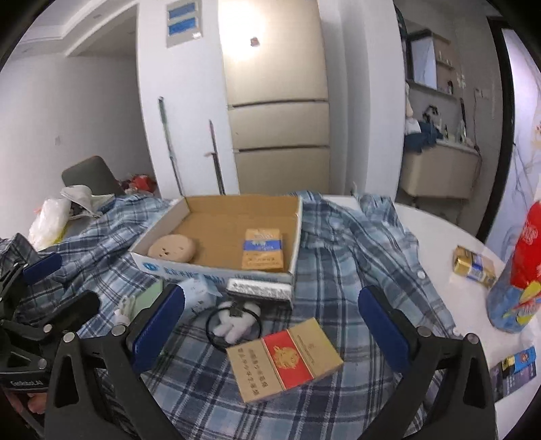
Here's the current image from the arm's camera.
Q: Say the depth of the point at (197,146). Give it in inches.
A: about 61.8 in
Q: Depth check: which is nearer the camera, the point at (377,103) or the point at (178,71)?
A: the point at (377,103)
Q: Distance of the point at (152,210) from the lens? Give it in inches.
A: about 18.0 in
